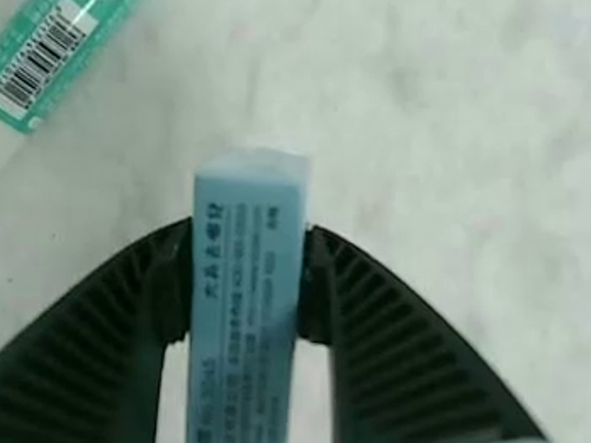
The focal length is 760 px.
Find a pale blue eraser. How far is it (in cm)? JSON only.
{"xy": [243, 321], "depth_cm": 12.6}
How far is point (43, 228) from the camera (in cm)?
18.2
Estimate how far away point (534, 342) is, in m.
0.177
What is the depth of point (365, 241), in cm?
17.9
